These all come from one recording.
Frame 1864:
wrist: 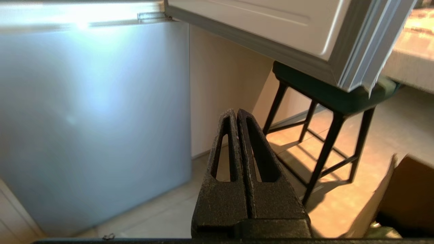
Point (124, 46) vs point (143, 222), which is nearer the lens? Point (124, 46)
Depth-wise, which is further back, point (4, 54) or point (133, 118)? Point (133, 118)
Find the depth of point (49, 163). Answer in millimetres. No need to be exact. 695 millimeters
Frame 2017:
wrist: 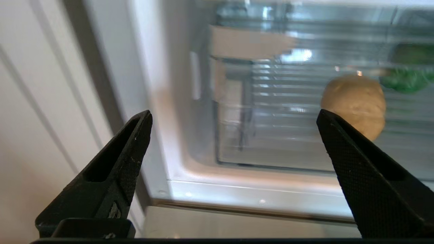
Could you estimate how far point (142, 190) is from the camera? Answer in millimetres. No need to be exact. 267 millimeters
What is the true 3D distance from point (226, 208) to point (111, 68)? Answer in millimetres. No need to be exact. 194 millimeters
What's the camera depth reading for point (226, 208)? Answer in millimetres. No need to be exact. 257 millimeters
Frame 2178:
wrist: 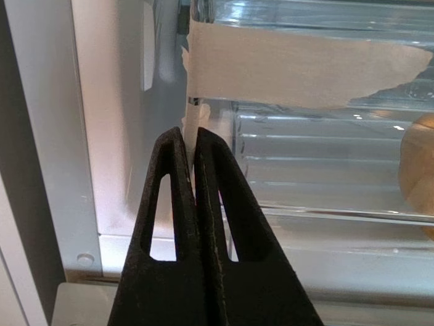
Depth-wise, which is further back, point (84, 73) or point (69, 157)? Point (69, 157)
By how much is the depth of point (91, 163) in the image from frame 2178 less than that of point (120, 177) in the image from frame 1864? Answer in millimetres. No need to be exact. 662 millimeters
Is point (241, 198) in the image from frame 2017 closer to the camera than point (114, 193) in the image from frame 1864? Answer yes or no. Yes
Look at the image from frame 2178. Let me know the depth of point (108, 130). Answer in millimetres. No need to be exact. 237 millimeters
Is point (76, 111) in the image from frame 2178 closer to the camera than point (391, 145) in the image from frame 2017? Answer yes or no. Yes
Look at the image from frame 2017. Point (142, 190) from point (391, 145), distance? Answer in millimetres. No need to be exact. 318 millimeters
